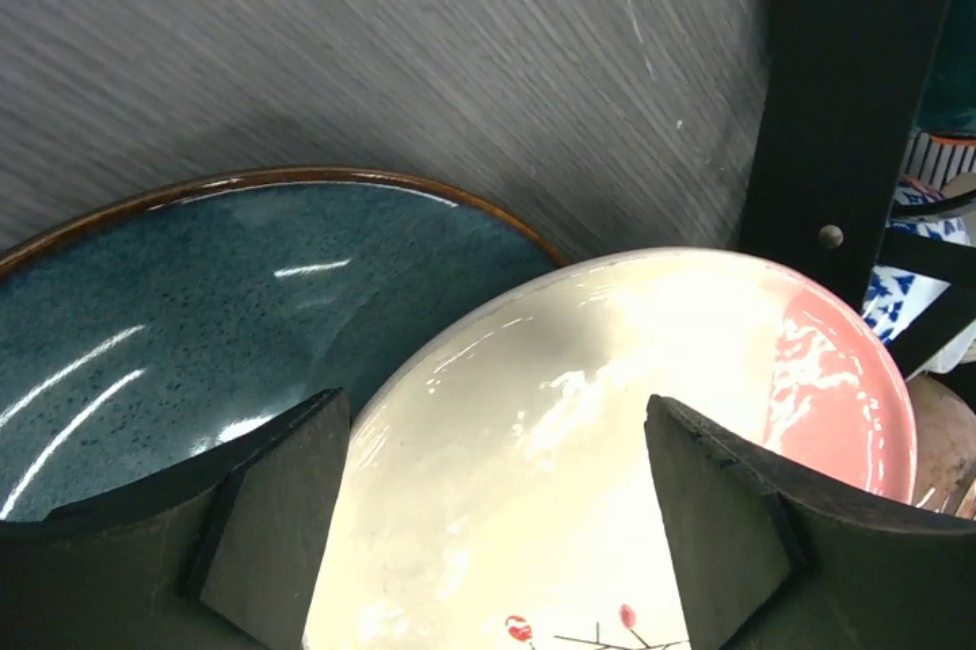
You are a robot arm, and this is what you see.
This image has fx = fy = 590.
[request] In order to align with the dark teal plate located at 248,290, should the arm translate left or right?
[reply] Left
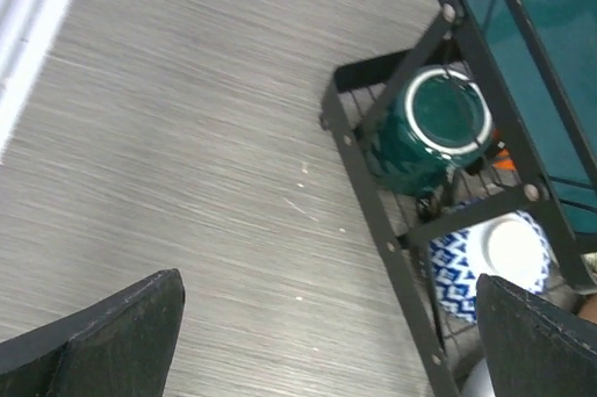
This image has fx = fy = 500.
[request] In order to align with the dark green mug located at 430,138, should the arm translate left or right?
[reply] Right
